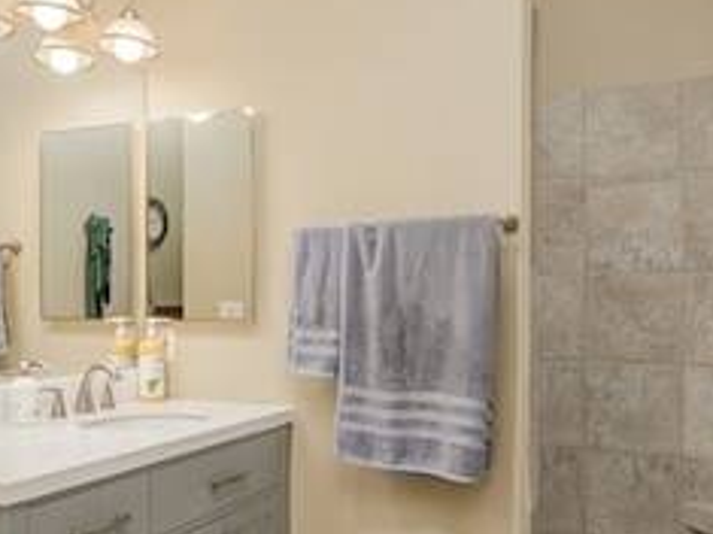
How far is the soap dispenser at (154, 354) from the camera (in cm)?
233.6
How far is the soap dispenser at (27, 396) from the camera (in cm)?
198.3
